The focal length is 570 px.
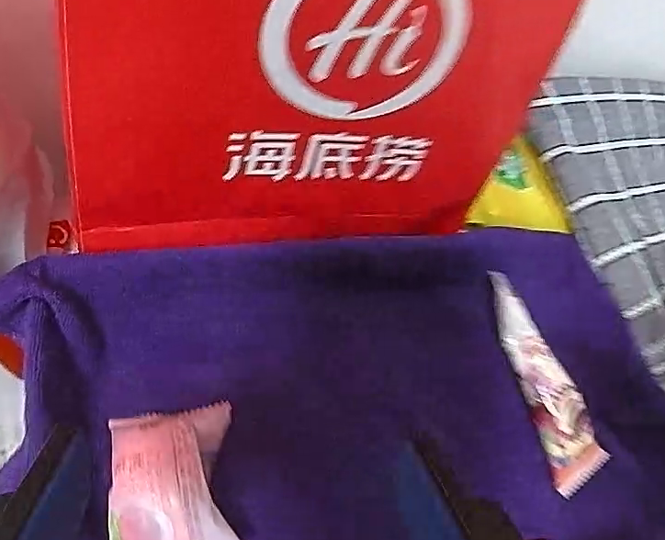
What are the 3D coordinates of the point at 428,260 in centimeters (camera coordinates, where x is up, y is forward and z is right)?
(0.6, 31.6, 5.4)

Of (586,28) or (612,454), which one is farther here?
(586,28)

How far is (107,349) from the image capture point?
247 millimetres

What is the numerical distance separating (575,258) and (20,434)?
0.336 metres

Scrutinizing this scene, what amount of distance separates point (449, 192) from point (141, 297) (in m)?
0.168

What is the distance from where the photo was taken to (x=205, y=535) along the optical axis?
0.195m

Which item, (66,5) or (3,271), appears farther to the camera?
(3,271)

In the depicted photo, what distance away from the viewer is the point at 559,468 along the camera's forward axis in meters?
0.273

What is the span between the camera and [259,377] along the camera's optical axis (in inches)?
10.42

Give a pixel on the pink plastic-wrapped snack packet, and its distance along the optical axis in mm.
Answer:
(172, 496), 198 mm

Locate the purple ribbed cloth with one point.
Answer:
(326, 356)

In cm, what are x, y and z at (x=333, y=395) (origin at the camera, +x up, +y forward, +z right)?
(-6.1, 27.0, 0.1)

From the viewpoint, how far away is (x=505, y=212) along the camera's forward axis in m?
0.351

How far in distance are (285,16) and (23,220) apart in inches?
6.07

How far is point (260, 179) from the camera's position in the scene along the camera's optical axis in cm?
25.0

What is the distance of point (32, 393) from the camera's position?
7.66 inches

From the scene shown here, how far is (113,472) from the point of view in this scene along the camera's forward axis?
20.3 centimetres

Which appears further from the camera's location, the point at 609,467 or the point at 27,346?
the point at 609,467

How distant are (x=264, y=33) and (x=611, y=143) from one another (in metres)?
0.320
